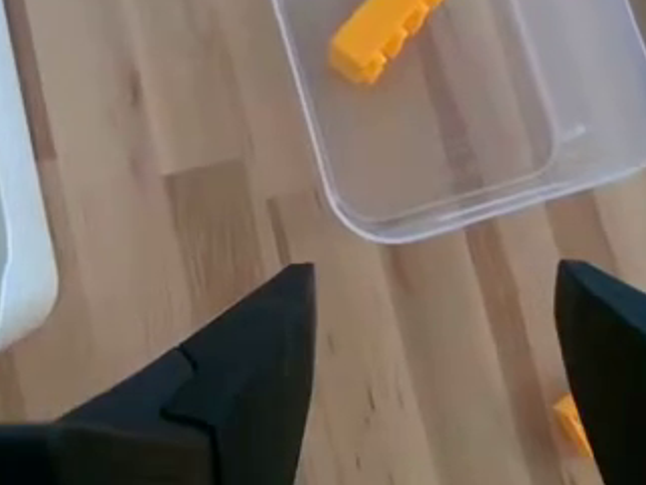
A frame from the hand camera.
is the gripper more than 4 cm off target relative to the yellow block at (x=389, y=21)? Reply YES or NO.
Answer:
NO.
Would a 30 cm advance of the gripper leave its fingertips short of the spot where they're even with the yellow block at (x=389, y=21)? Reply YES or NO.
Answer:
NO.
